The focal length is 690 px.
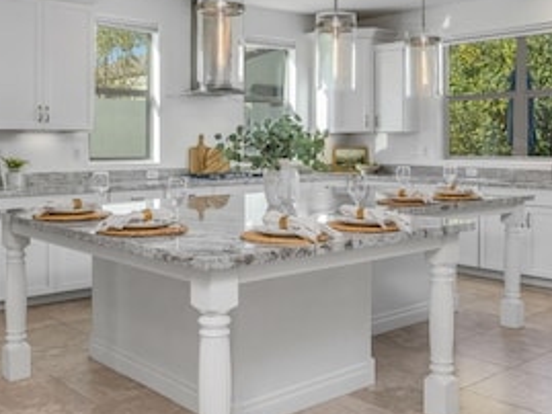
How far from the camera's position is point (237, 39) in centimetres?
320

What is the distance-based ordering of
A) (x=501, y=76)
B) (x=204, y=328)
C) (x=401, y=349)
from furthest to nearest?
(x=501, y=76), (x=401, y=349), (x=204, y=328)

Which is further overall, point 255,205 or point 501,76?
point 501,76

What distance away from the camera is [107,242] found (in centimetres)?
256

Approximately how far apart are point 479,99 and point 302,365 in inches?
178

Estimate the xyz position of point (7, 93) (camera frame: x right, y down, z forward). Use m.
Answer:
(-1.98, -0.84, 4.99)

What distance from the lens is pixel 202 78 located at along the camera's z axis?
3263 mm

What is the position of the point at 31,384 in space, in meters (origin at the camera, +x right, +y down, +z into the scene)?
(-1.21, 0.87, 3.49)

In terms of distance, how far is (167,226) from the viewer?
2.68m

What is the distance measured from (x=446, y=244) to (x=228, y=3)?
57.3 inches

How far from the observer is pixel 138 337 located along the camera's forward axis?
3510 millimetres

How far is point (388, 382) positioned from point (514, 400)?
0.59 meters

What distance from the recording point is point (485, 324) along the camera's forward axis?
4661 millimetres

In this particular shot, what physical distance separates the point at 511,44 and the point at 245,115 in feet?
8.90

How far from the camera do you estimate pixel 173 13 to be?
6.27 m

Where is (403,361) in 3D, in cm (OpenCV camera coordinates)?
(69, 83, 386)

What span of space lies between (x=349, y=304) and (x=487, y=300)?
2.33 m

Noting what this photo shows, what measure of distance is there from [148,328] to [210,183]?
271cm

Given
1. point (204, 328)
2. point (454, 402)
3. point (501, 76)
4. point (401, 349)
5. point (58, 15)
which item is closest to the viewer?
point (204, 328)

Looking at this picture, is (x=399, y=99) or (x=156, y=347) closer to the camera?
(x=156, y=347)

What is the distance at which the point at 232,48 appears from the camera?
10.5ft

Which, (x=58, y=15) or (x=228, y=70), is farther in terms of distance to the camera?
(x=58, y=15)

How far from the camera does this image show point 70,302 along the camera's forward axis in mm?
5316
